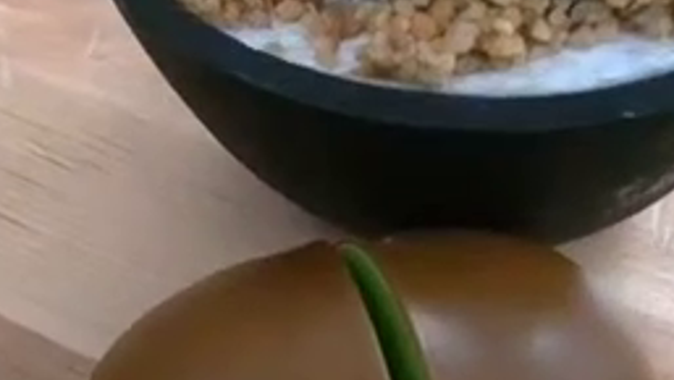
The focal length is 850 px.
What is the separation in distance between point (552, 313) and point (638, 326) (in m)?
0.055

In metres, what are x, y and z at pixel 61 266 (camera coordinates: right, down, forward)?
(-0.047, 0.013, 0.143)

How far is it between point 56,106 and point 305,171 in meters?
0.080

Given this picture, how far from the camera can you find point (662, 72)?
0.084 metres

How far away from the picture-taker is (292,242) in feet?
0.472

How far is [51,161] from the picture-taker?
155 mm

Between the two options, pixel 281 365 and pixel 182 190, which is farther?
pixel 182 190

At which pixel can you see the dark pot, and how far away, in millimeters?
(494, 79), 84 millimeters

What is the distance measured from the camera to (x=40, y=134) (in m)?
0.158

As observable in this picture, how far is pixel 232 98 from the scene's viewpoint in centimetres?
9.3

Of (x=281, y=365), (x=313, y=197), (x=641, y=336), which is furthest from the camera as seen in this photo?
(x=641, y=336)

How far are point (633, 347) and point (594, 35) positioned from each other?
32 millimetres

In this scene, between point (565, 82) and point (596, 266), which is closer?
point (565, 82)

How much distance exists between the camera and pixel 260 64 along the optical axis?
0.088m

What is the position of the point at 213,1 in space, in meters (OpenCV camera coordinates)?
(-0.013, -0.020, 0.093)

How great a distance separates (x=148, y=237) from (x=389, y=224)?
0.182ft

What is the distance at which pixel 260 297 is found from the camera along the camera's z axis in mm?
85

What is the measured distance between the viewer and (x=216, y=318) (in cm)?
8.4
